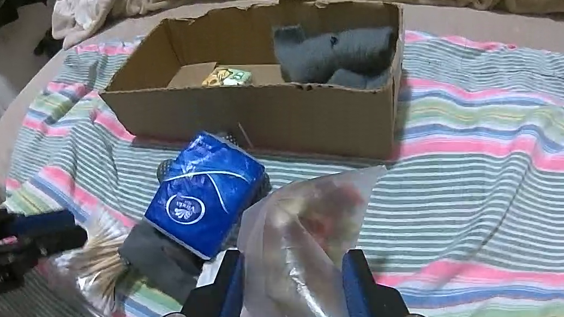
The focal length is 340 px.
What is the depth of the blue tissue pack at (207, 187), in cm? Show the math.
Physical size ~ 7.5 cm
Endpoints: (174, 240), (234, 146)
Apparent size = sqrt((234 - 174)**2 + (240 - 146)**2) = 112 px
Distance from the camera = focal length * physical size / apparent size = 340 * 7.5 / 112 = 22.8 cm
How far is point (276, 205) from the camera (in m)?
0.126
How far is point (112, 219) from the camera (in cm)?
24.8
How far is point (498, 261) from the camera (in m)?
0.172
